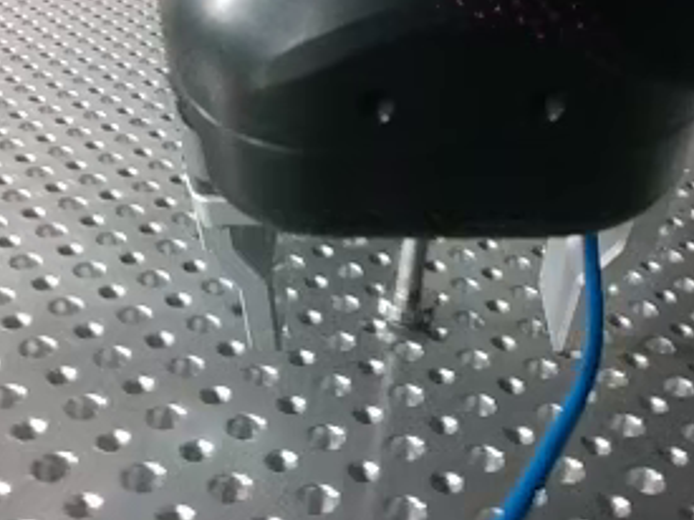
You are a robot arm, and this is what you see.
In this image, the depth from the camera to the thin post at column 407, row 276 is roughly 0.231 meters.
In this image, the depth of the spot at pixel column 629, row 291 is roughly 0.265 meters.
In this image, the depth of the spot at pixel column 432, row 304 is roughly 0.246 meters.
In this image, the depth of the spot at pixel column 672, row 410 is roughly 0.213 meters.
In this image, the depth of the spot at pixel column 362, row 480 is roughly 0.179 meters.
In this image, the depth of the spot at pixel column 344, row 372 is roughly 0.212 meters.
